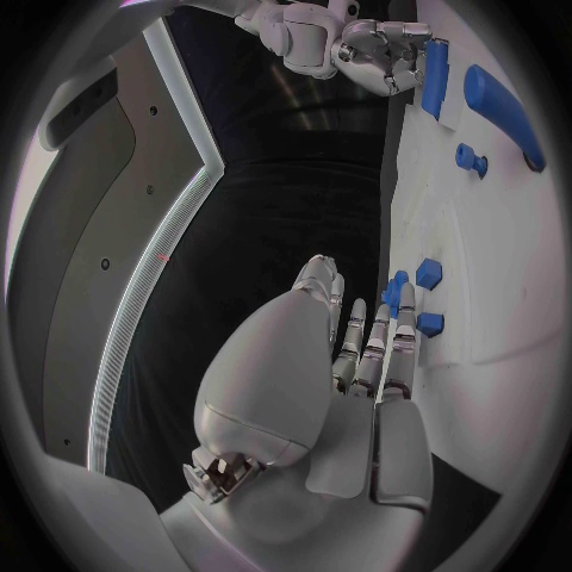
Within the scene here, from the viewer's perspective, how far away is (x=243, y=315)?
2.349 feet

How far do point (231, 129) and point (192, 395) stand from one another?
1.498 metres

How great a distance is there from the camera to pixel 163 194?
977mm

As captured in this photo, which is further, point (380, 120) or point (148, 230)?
point (148, 230)

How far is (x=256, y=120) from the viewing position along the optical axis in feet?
3.050

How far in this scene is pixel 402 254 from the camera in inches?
7.48

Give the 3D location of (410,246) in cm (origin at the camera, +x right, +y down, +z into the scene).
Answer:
(14.3, -3.9, 15.6)

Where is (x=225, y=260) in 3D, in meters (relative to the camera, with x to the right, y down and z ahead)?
(-0.351, -0.123, 0.873)

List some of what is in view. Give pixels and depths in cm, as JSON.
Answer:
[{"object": "small pegs", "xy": [428, 274], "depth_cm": 7.9}]

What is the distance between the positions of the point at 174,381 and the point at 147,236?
90.1 cm

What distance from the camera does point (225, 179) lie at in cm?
128.3

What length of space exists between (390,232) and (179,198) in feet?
4.770

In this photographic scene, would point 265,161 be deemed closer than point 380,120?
No

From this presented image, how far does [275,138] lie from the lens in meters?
0.989

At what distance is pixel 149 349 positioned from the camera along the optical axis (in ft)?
2.570

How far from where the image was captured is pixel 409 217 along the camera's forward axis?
0.541ft

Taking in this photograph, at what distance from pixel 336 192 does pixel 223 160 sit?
1161mm

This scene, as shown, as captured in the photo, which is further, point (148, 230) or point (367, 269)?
point (148, 230)
